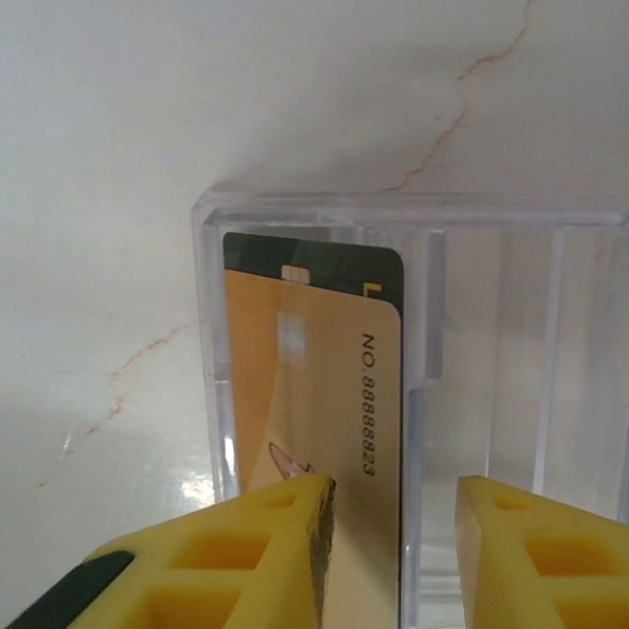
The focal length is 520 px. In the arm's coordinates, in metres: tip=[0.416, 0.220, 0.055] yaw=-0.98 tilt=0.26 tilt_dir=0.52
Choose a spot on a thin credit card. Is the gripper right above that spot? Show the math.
Thin credit card: pixel (313, 307)
Going straight down, the gripper lands at: (395, 498)
Offset right in the picture ≈ -0.015 m
Offset up in the picture ≈ 0.034 m
Picture right, in the arm's axes = (cos(yaw), sin(yaw)) = (cos(-0.98), sin(-0.98)) = (0.557, -0.830)
Picture up, in the arm's axes = (-sin(yaw), cos(yaw)) = (0.830, 0.557)
Move = offset right × picture right + offset up × picture up = -0.015 × (0.557, -0.830) + 0.034 × (0.830, 0.557) = (0.020, 0.031) m
Target = tip + move = (0.416, 0.220) + (0.020, 0.031) = (0.436, 0.251) m
Distance to move = √(0.020² + 0.031²) = 0.037 m
Lined up (within 0.02 m)? 0.037 ≥ 0.02, so no
